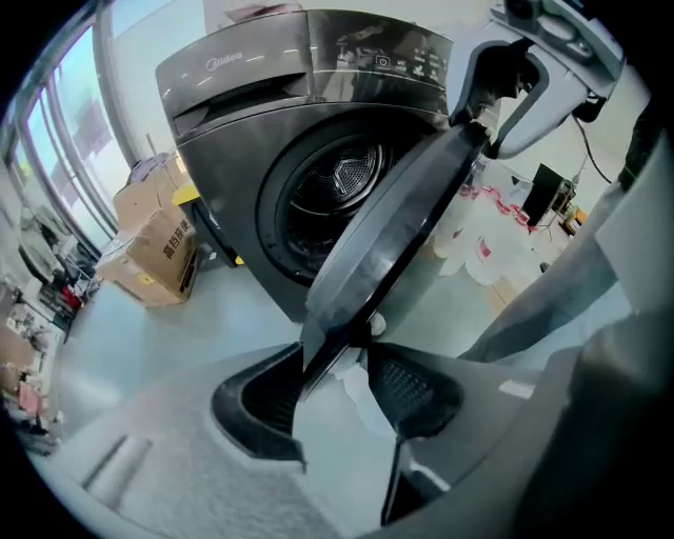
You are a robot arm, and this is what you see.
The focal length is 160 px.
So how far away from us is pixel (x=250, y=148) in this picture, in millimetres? about 179 mm
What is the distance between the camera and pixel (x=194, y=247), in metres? about 0.867 m
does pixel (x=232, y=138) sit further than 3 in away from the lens yes
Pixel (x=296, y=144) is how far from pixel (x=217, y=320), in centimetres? about 87.9 cm
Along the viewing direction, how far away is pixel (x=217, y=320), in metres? about 0.691 m
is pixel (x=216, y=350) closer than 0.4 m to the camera no
